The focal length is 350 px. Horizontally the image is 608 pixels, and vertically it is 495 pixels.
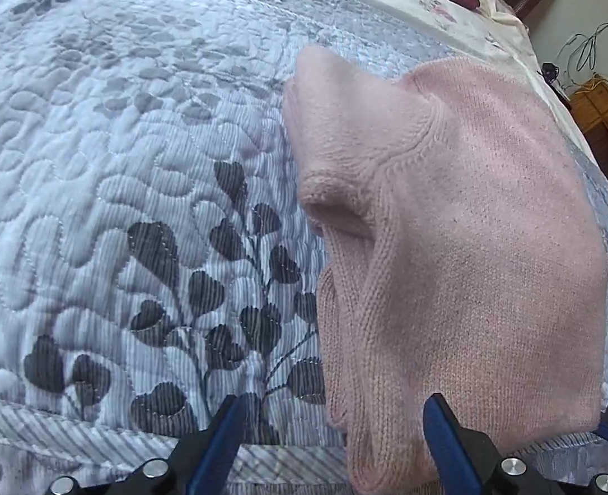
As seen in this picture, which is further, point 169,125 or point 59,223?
point 169,125

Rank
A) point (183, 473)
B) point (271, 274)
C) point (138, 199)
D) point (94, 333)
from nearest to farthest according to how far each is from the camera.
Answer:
point (183, 473), point (94, 333), point (138, 199), point (271, 274)

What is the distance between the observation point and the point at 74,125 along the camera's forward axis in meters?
0.160

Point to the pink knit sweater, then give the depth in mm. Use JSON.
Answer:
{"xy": [456, 264], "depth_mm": 147}

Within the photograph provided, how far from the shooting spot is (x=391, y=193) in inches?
5.13

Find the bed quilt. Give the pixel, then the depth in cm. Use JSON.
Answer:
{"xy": [52, 208], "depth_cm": 13.0}

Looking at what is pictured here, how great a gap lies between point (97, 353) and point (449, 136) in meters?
0.217

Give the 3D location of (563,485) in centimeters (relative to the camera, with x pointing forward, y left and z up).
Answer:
(5.3, -6.7, -5.8)

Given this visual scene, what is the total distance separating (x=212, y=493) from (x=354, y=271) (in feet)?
0.320

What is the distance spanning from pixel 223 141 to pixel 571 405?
27.4 centimetres

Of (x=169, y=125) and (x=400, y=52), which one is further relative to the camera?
(x=400, y=52)

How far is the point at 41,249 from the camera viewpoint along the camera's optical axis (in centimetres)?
11.7

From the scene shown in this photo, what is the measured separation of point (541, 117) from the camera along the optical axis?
0.204 metres

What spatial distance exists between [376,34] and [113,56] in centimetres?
39.4

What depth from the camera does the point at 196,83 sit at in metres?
0.223

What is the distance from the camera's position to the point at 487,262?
156 millimetres

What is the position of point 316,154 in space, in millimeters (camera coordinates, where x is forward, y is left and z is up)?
(136, -5, 38)

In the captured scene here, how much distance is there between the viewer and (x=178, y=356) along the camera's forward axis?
130mm

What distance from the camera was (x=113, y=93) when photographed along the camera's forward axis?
0.609ft
